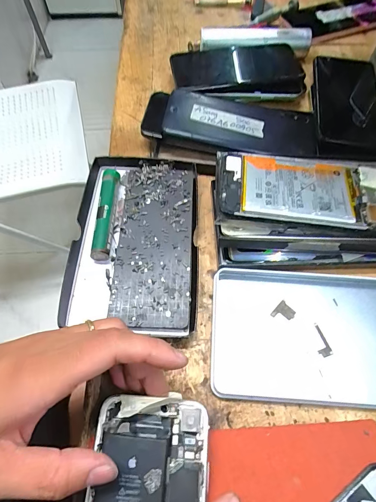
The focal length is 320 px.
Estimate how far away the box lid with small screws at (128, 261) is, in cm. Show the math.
Edge pixels: (133, 157), (133, 331)
True size ≈ 15.6 cm
Apparent size = 331 − 157 = 174 px
Depth = focal length × true size / apparent size = 320 × 15.6 / 174 = 28.7 cm
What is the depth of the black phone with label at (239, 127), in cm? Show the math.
Edge pixels: (163, 114), (317, 143)
True size ≈ 16.6 cm
Apparent size = √((317 − 163)² + (143 − 114)²) = 157 px
Depth = focal length × true size / apparent size = 320 × 16.6 / 157 = 33.8 cm
